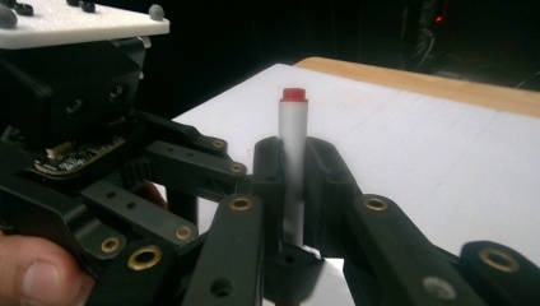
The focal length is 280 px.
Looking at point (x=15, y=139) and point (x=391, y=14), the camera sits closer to point (x=15, y=139).
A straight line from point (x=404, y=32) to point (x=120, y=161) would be 63 in long.
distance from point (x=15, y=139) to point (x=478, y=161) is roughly 14 in
